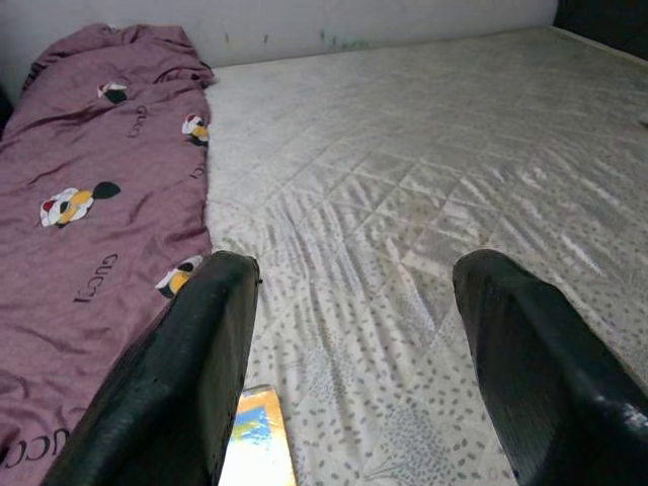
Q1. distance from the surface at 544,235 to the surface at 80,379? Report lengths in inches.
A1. 25.6 in

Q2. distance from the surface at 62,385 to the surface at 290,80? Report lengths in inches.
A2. 37.3 in

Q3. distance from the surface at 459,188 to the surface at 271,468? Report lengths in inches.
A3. 21.4 in

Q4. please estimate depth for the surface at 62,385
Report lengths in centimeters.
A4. 43.7 cm

